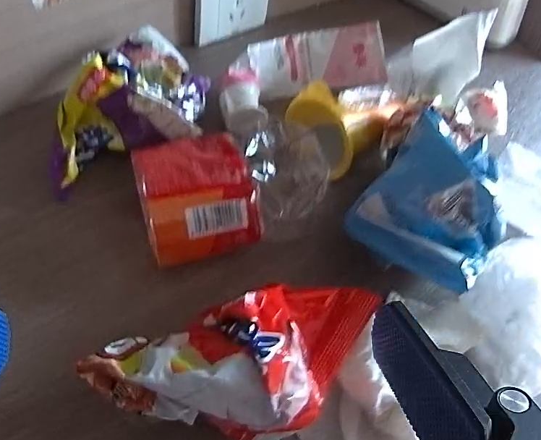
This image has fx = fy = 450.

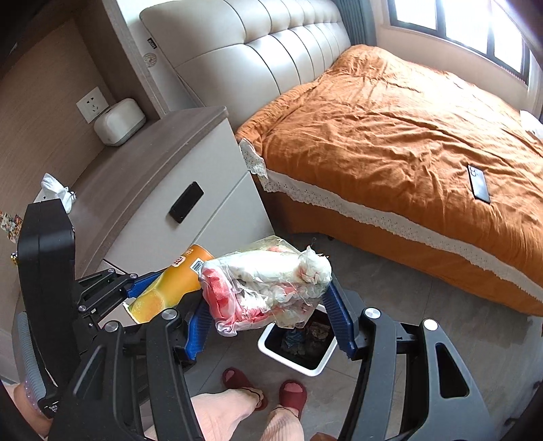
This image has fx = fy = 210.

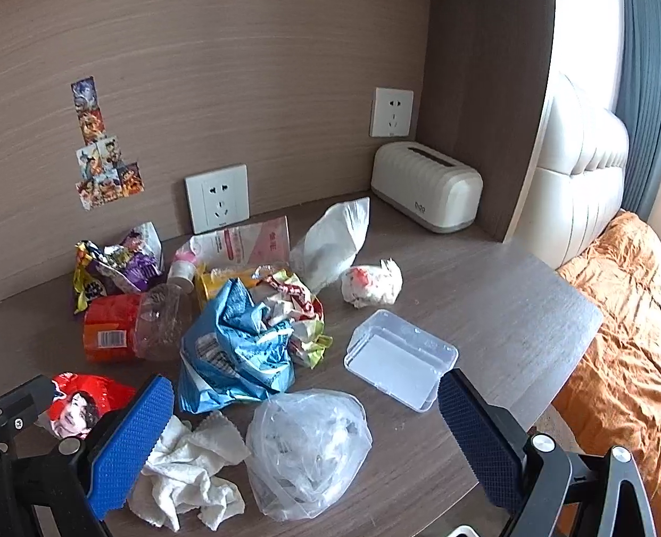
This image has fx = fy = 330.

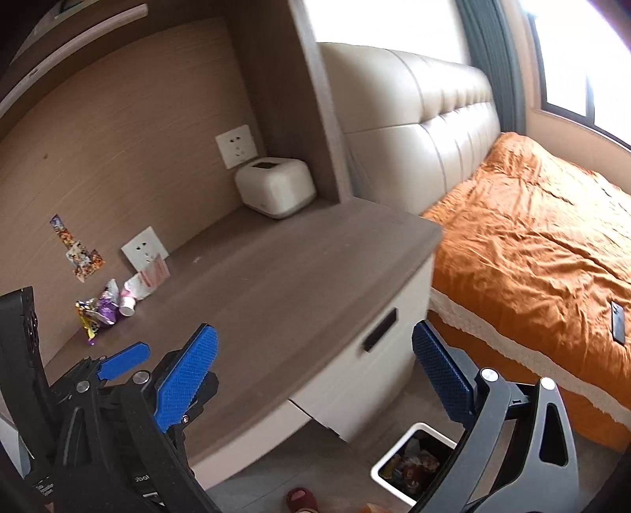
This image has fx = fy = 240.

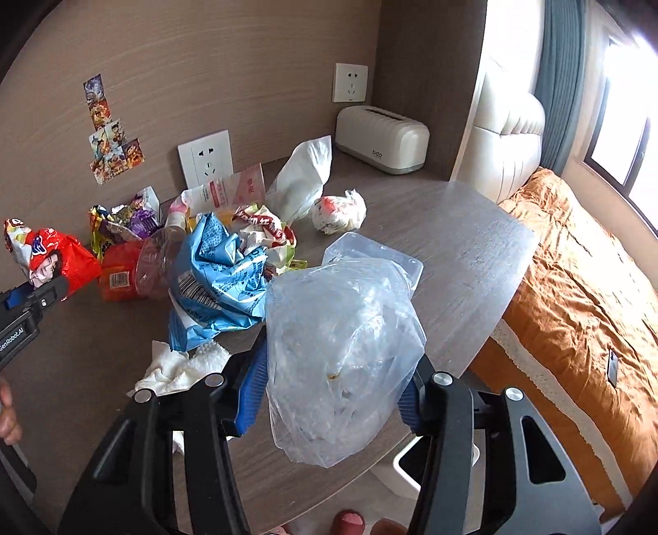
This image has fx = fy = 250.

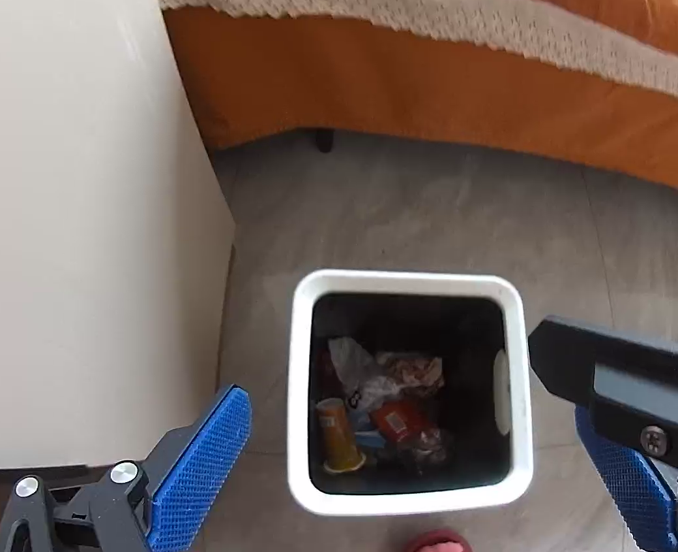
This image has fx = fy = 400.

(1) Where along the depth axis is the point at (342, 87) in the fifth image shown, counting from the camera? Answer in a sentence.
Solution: Relative to the camera, the point at (342, 87) in the fifth image shown sits at a depth of 39.7 centimetres.
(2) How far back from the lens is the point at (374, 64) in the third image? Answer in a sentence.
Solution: Measured from the camera, the point at (374, 64) in the third image is 43.2 centimetres away.
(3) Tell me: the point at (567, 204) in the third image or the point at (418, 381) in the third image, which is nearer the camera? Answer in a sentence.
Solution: Comparing the point at (567, 204) in the third image with the point at (418, 381) in the third image, the nearer to the camera is the point at (418, 381) in the third image.
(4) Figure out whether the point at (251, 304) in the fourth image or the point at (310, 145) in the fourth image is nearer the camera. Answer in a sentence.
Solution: From the camera's viewpoint, the closer of the point at (310, 145) in the fourth image and the point at (251, 304) in the fourth image is the point at (251, 304) in the fourth image.
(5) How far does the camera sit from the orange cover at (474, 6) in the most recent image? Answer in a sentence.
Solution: By my estimate, the orange cover at (474, 6) in the most recent image is 36.0 centimetres from the camera.
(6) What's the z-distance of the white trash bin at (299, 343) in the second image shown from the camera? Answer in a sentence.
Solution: By my estimate, the white trash bin at (299, 343) in the second image shown is 71.2 centimetres from the camera.
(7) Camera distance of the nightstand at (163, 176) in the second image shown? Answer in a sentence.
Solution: The nightstand at (163, 176) in the second image shown lies at roughly 27.2 centimetres from the camera.
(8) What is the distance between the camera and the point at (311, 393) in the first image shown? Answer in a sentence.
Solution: The camera is separated from the point at (311, 393) in the first image shown by 16.1 centimetres.
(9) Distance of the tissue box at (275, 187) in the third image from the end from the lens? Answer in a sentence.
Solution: Along the camera's viewing axis, the tissue box at (275, 187) in the third image from the end is 42.2 centimetres out.
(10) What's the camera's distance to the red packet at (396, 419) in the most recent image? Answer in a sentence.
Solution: The depth of the red packet at (396, 419) in the most recent image is 48.4 centimetres.
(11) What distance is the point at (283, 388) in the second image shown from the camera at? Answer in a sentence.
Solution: The z-distance from the camera to the point at (283, 388) in the second image shown is 64.0 centimetres.
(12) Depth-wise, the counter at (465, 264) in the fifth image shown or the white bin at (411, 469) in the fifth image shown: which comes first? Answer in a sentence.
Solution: Of the counter at (465, 264) in the fifth image shown and the white bin at (411, 469) in the fifth image shown, the one in front from the camera's view is the counter.
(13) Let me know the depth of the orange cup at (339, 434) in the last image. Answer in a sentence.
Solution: By my estimate, the orange cup at (339, 434) in the last image is 47.9 centimetres from the camera.
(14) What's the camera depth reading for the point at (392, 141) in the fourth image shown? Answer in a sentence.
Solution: From the lens, the point at (392, 141) in the fourth image shown is about 56.4 centimetres away.
